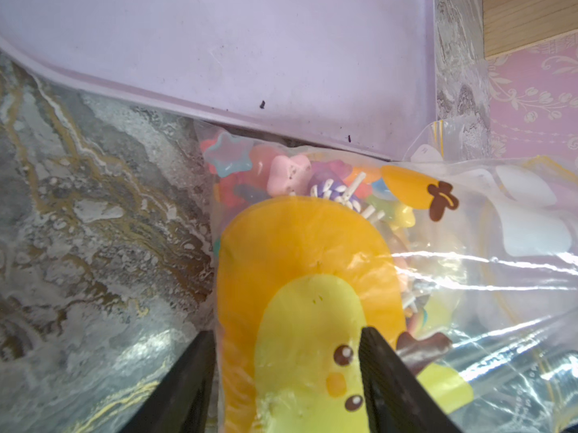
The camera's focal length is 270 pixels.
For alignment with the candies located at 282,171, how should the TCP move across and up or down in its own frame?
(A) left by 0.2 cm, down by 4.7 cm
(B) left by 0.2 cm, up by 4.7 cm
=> B
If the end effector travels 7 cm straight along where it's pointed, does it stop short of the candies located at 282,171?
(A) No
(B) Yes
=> A
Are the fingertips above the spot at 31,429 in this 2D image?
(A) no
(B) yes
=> B
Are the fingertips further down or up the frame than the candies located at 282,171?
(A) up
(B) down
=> B
